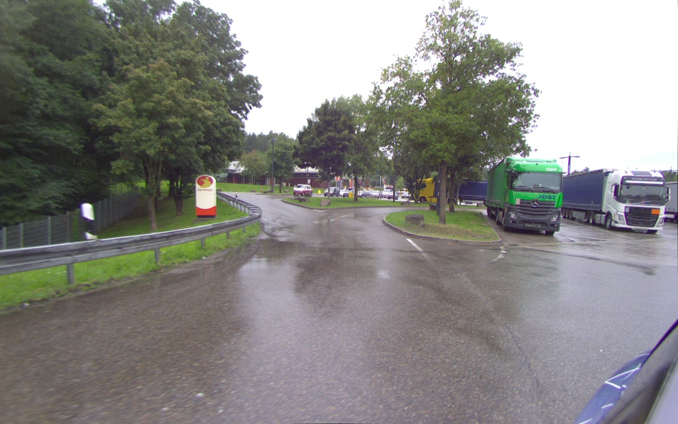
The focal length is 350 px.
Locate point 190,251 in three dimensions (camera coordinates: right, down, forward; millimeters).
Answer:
(-3553, 1029, 8635)

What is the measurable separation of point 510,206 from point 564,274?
10969 mm

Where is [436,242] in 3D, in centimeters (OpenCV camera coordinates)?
(361, 118, 1238)

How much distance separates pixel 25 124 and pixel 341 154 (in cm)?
2556

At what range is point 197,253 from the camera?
8.67m

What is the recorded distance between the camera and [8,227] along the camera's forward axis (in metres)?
17.7

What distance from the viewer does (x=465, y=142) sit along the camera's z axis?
1645 cm

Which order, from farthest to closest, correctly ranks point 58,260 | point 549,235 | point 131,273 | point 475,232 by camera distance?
point 549,235 → point 475,232 → point 131,273 → point 58,260

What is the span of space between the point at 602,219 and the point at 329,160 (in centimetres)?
2281

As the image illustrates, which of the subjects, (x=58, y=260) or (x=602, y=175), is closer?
(x=58, y=260)

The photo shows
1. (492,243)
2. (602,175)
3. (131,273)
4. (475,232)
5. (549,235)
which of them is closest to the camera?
(131,273)

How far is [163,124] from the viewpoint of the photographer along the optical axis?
63.9ft

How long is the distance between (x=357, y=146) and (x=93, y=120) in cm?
2900

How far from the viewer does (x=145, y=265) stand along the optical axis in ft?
22.6

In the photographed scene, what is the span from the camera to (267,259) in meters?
8.57

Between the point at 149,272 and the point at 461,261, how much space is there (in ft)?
23.3

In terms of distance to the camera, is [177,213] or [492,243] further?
[177,213]

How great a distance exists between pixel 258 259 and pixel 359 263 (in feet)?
8.14

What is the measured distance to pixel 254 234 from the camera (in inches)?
524

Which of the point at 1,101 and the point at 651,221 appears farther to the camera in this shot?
the point at 651,221

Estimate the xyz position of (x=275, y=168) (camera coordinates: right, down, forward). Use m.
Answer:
(-10.93, -7.08, 65.36)

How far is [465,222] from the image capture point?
61.9 feet

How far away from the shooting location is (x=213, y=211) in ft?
81.4
